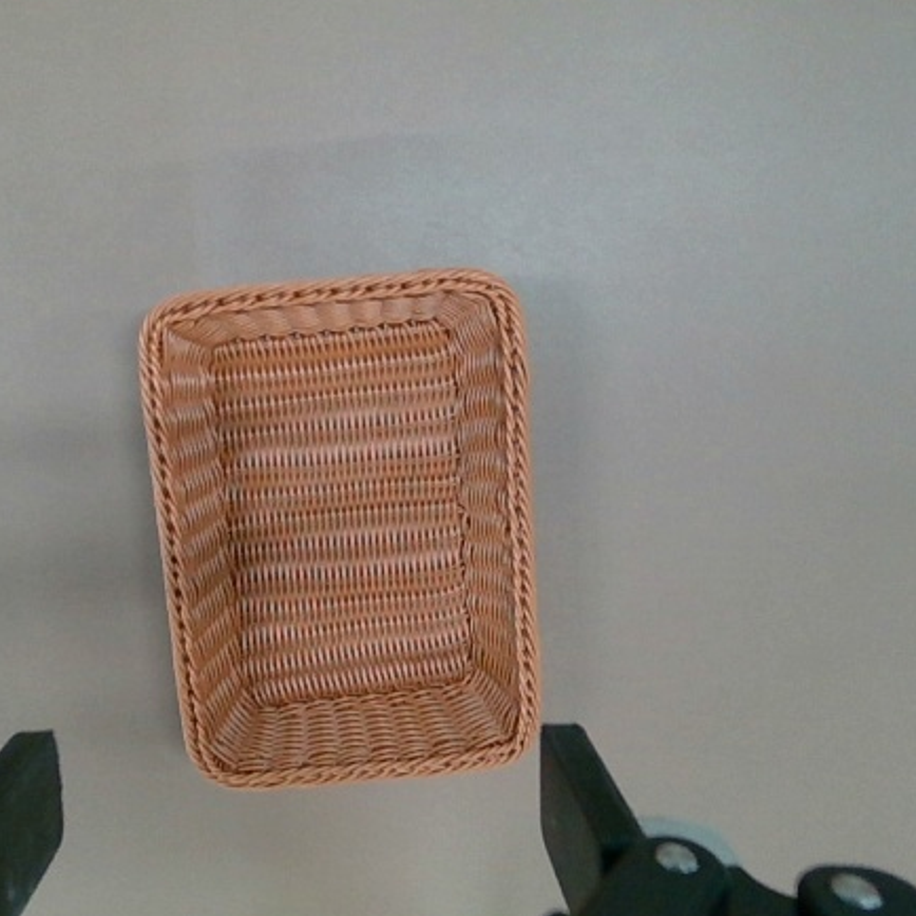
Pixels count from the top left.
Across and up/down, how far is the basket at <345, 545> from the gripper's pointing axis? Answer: right by 0.7 centimetres, down by 6.4 centimetres
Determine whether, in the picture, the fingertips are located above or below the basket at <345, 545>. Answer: below
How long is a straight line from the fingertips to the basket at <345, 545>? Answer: 43.3 centimetres
